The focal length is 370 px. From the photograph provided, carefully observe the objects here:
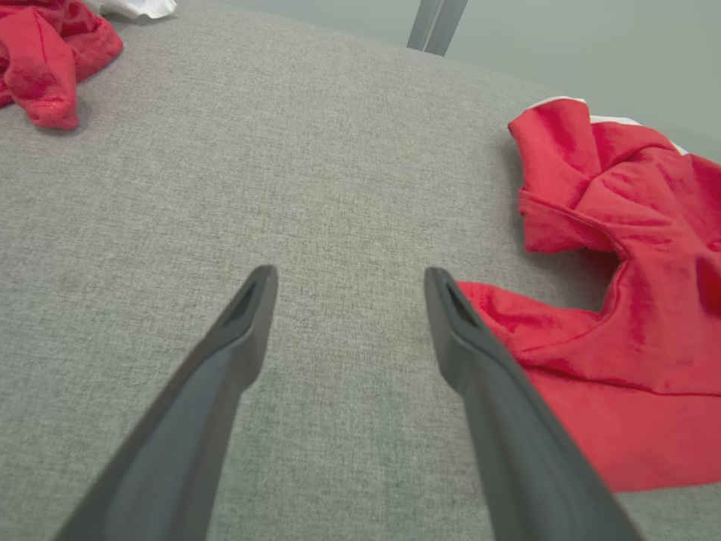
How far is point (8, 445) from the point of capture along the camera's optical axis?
115 mm

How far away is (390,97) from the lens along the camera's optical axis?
278mm

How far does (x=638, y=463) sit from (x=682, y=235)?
0.115 meters

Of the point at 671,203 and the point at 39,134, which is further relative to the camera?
the point at 671,203

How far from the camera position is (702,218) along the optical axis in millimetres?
256

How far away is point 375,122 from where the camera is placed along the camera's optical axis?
0.826ft

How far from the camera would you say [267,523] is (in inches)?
4.96

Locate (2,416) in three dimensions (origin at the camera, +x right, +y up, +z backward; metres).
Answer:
(-0.126, -0.052, -0.118)

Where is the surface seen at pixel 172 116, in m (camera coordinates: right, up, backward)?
(-0.113, 0.093, -0.209)

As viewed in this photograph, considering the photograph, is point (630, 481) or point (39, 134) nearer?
point (630, 481)

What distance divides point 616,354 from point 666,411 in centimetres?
3.5

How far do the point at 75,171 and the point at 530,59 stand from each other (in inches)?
30.39

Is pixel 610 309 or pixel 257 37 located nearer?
pixel 610 309

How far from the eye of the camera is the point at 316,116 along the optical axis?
24.0cm

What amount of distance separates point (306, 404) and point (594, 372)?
129 mm

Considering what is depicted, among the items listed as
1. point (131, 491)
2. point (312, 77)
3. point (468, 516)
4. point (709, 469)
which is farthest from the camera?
point (312, 77)

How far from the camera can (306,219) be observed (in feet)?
0.622

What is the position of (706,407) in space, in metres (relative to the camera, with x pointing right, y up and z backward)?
(0.164, -0.065, -0.178)

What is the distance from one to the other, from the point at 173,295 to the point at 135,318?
1.7cm

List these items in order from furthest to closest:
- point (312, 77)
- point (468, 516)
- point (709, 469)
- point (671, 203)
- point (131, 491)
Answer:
point (312, 77)
point (671, 203)
point (709, 469)
point (468, 516)
point (131, 491)

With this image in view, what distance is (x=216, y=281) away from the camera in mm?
160

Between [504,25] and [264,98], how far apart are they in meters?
0.600

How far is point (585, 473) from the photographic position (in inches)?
2.27
